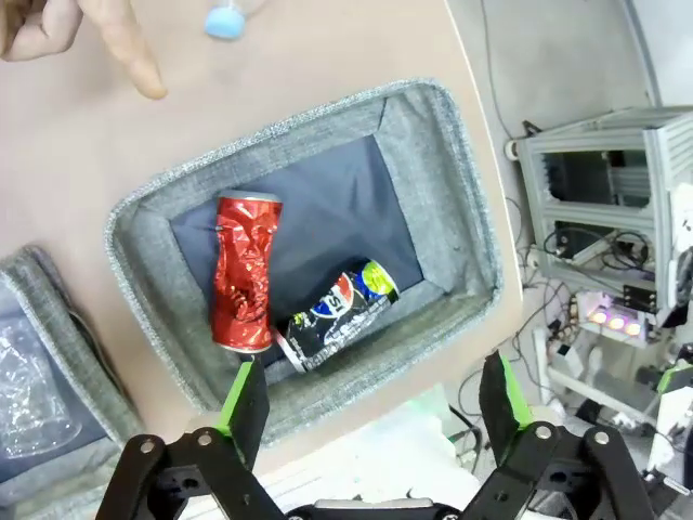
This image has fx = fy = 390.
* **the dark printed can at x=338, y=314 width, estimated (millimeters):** 47
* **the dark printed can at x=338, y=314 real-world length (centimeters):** 11.4
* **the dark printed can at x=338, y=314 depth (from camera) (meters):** 0.333
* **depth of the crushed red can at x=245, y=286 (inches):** 11.6
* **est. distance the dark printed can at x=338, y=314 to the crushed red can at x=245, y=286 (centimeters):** 8.5
